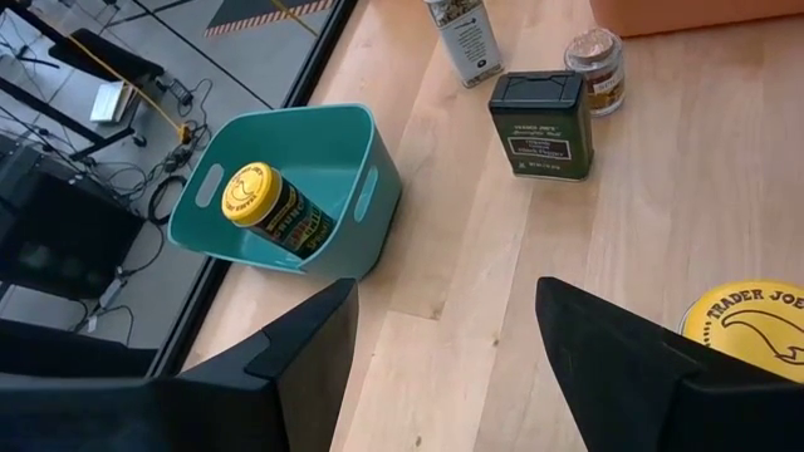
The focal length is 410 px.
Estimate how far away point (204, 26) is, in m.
3.057
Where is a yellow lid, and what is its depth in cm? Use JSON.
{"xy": [255, 182], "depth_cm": 29.4}
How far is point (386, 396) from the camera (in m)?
0.297
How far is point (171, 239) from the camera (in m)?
0.366
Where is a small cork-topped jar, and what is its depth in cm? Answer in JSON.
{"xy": [593, 55], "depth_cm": 28.0}
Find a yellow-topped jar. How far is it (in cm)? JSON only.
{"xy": [266, 206], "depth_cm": 29.2}
